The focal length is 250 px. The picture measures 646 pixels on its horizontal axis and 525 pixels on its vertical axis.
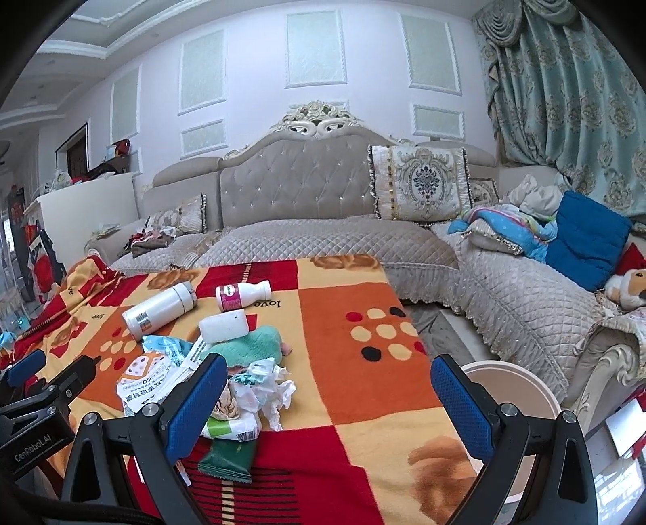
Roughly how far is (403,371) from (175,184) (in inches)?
85.22

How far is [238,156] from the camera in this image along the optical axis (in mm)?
1639

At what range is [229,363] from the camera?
0.849 ft

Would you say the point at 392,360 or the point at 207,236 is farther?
the point at 207,236

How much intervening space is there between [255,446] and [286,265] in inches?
19.74

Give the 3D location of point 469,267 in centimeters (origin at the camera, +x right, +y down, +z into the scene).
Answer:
(70.4, -9.7, 107.3)

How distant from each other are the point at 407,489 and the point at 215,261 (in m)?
1.27

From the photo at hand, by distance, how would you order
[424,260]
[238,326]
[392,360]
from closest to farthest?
[238,326], [392,360], [424,260]

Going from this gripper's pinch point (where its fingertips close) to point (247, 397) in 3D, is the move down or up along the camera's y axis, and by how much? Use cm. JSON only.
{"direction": "down", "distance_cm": 7.5}

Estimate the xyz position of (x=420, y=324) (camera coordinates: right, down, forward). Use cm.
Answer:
(47.8, 18.9, 118.2)

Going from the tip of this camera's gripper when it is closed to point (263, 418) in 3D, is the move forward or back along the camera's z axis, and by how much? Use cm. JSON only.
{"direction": "forward", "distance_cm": 12.6}

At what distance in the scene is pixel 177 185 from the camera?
1682mm

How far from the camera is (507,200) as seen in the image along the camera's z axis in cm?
115.2

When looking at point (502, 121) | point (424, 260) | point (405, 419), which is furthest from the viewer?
point (502, 121)

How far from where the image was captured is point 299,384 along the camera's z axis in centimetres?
30.4

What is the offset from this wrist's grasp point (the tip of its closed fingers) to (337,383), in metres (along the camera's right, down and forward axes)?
(0.015, 0.087, 0.171)

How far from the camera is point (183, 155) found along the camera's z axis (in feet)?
5.59

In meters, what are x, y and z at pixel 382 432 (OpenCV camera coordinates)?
(0.061, 0.156, 0.229)

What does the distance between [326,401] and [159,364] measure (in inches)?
8.16

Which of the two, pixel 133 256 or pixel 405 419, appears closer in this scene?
pixel 405 419

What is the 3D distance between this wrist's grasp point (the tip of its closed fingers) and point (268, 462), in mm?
171

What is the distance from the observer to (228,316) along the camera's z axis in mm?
286

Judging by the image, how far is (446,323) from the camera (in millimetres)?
1168

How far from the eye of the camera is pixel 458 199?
1418mm

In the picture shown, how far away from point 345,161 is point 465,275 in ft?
3.44

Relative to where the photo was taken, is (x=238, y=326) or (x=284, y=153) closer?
(x=238, y=326)

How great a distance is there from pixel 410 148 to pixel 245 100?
53.17 inches
